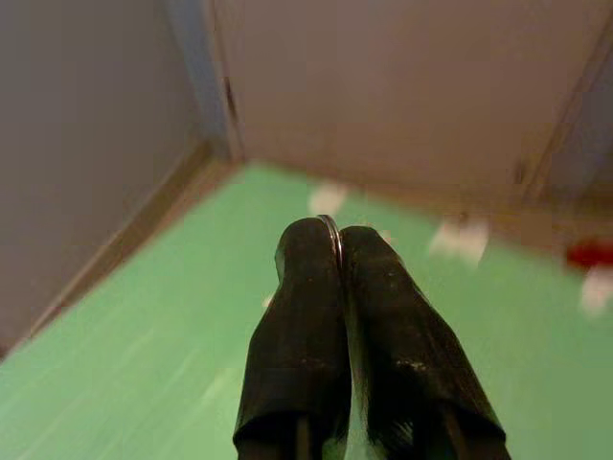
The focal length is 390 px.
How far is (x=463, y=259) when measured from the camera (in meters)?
0.308

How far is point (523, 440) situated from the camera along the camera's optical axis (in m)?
0.216

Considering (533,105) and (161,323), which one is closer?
(161,323)

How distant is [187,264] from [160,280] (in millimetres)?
25

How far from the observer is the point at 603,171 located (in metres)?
0.882

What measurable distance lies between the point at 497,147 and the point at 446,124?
0.434ft

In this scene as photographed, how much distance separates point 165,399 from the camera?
9.69 inches

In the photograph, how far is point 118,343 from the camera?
0.917 feet

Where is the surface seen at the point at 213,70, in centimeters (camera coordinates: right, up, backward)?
(-24.1, 40.1, -99.6)

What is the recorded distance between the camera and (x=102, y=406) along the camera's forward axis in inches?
9.68

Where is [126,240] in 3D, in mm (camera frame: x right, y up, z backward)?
(-440, -34, -946)

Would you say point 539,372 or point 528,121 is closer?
point 539,372

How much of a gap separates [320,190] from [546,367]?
23.6 centimetres

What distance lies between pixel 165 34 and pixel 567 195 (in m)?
1.055

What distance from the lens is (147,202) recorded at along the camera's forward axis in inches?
38.88

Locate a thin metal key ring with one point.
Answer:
(334, 234)

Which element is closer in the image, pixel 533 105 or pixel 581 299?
pixel 581 299

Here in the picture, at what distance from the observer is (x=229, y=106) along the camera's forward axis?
1.058 m
